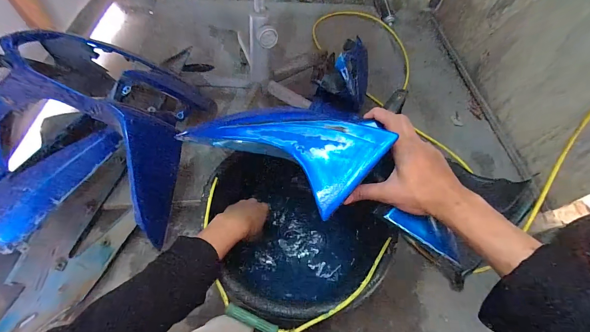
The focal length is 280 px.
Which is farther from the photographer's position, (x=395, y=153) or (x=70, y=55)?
(x=70, y=55)

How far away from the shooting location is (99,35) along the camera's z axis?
3.408 ft

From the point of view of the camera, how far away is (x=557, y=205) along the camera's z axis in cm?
74.9

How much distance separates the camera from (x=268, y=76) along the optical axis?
31.57 inches

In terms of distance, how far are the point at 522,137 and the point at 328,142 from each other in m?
0.84

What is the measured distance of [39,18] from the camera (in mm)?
869

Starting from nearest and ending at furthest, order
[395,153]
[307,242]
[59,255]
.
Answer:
[395,153] → [307,242] → [59,255]

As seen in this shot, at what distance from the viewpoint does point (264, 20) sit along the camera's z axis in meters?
0.66

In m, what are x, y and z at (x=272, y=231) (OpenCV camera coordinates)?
(-0.045, 0.133, 0.561)

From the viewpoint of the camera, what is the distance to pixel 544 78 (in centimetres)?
80.3

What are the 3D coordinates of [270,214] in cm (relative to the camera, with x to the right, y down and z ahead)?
(-5.2, 10.1, 57.3)

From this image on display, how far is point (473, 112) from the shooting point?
98.5cm

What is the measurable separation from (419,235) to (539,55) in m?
0.85

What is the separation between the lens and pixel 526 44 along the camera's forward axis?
0.86m

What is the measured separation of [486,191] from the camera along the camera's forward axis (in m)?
0.70

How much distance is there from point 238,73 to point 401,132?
831 mm

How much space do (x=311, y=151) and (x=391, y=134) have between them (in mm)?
99

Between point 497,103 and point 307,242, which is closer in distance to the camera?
point 307,242

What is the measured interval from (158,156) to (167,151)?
2.5cm

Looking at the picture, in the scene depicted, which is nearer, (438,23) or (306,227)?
(306,227)

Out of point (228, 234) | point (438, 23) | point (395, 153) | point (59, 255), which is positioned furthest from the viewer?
point (438, 23)

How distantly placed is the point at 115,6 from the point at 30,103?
754mm

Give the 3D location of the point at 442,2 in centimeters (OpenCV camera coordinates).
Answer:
(68.5, -76.2, 128.1)
